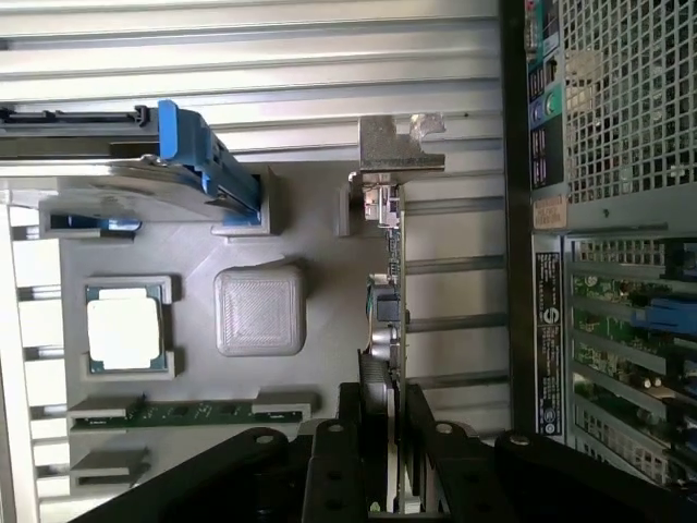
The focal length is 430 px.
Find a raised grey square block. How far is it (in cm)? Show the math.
Location: (258, 311)
Edges: (259, 265), (262, 356)
Size in pixels = √((262 - 259)² + (356 - 265)²) = 91 px
Actual size ≈ 3.0 cm
Distance from the camera = focal length × actual size / size in pixels = 430 × 3.0 / 91 = 14.2 cm
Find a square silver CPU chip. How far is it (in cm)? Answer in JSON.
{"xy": [125, 331], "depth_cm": 25.8}
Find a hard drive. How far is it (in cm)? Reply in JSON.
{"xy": [98, 180], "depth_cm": 13.7}
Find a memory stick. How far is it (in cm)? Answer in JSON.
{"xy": [184, 412], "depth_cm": 26.3}
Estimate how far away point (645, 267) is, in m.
0.178
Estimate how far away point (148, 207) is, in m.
0.201
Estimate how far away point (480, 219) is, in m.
0.288
